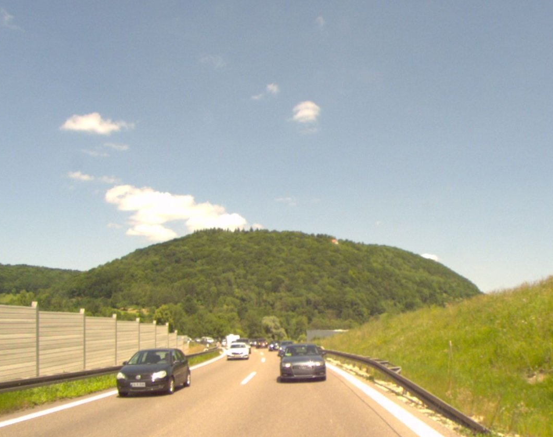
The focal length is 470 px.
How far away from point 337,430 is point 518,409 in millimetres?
3816

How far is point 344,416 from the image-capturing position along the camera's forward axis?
9164 mm

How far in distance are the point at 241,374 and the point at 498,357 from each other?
12347 millimetres

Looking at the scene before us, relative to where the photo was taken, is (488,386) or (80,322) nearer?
(488,386)

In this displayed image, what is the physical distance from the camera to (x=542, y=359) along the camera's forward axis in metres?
12.2

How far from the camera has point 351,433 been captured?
740 centimetres

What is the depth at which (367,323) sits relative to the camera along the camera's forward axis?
5188 centimetres

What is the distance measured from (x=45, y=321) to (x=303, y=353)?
10053mm

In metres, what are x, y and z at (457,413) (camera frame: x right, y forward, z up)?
(3.61, 8.55, -3.78)

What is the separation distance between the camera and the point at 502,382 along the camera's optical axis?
37.6 feet

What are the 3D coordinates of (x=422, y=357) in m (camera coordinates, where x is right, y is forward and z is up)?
(6.40, 19.41, -5.91)

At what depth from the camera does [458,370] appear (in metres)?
15.1

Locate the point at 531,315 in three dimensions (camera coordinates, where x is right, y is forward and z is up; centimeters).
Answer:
(957, 1686, -352)

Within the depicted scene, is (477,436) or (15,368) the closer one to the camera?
(477,436)

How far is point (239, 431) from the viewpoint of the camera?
817 cm

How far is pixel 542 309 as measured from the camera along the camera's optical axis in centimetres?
1694

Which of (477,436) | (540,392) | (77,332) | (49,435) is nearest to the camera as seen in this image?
(477,436)

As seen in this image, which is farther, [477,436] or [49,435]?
[49,435]

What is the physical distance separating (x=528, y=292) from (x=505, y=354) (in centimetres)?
927

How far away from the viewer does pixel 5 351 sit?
1504 cm

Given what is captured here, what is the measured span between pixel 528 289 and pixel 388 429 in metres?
18.0

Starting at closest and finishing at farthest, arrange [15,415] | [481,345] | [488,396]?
[488,396] → [15,415] → [481,345]

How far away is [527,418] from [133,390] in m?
10.7
